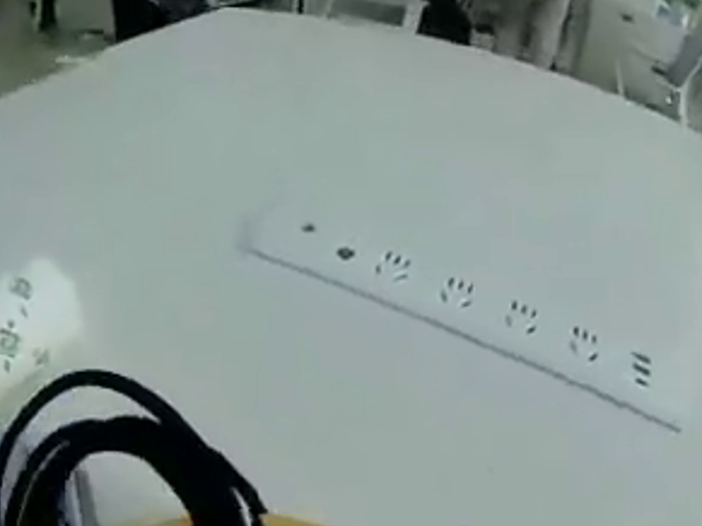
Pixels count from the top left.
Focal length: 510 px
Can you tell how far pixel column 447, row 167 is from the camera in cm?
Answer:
41.6 centimeters
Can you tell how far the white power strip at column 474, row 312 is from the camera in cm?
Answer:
28.4 centimeters
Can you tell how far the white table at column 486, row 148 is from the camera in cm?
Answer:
45.7 centimeters
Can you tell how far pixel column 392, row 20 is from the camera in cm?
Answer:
210.6 centimeters
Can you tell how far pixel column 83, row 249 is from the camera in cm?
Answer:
29.2 centimeters
